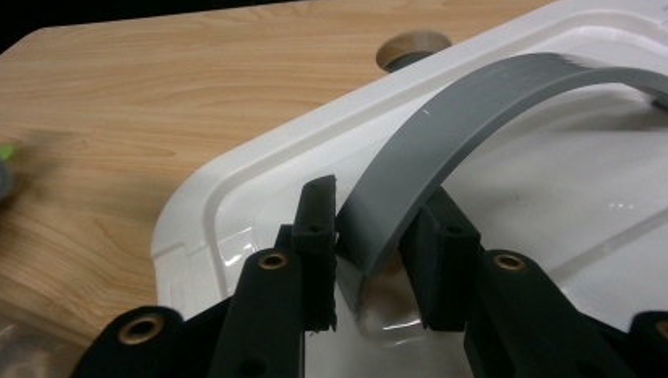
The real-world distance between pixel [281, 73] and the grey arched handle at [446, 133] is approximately 21.0 cm.
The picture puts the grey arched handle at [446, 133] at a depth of 7.7 cm.
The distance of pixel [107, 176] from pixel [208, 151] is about 7.7 cm.
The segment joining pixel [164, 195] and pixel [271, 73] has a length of 11.9 cm.
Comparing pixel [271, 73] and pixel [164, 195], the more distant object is pixel [271, 73].
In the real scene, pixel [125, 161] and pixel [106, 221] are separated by 5.1 cm, point to point.
